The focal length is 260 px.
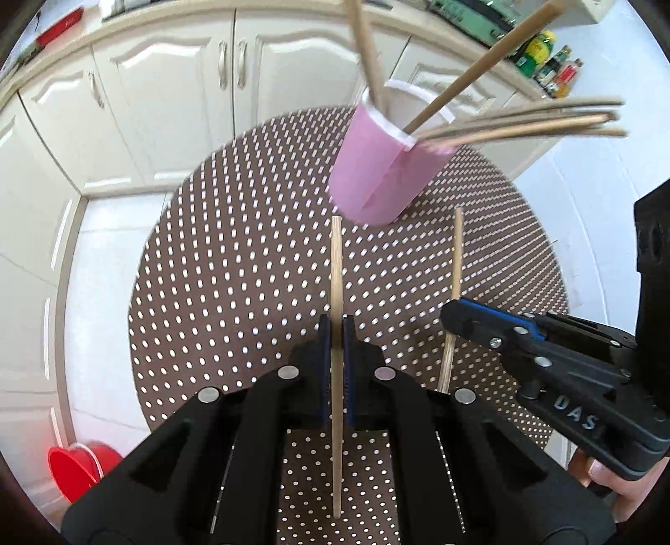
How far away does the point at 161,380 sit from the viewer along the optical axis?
0.15 m

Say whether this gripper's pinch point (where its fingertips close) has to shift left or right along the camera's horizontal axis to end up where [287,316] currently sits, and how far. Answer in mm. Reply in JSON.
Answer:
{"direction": "left", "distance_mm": 37}

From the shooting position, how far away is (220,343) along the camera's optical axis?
17.0 cm

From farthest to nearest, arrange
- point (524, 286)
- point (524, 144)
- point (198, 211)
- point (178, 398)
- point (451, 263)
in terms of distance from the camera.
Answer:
point (524, 144)
point (524, 286)
point (451, 263)
point (198, 211)
point (178, 398)

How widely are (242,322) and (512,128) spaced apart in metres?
0.23

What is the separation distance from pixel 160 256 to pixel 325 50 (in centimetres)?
56.2

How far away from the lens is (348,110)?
299 millimetres

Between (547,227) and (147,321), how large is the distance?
125.1cm

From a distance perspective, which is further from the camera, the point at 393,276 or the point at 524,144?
the point at 524,144

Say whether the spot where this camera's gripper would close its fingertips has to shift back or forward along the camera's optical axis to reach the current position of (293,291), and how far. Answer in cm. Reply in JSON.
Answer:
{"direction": "forward", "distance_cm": 6.7}

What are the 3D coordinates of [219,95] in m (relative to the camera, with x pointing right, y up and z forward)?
(-0.304, 0.423, 0.523)

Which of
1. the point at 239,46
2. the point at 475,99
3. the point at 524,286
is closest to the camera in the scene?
the point at 524,286

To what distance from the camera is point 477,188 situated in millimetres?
306

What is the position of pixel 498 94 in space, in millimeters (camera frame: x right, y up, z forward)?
(487, 495, 547)

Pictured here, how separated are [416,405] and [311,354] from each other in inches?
1.62

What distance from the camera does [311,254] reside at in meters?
0.21

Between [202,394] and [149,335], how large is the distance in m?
0.14

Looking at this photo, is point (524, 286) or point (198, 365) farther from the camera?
point (524, 286)

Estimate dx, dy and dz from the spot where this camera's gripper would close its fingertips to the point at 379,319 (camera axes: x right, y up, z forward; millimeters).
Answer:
(35, -15, 76)

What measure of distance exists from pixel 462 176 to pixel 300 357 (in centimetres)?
32.0

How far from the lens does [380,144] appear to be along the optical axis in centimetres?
15.3

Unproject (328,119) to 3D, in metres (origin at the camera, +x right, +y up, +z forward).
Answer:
(-0.010, 0.168, 0.282)

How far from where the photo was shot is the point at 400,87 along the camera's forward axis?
169mm

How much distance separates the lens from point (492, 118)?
133 mm

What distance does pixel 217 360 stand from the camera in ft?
0.54

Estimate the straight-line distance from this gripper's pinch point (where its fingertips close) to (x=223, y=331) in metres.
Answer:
0.10

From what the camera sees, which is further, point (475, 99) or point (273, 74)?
point (475, 99)
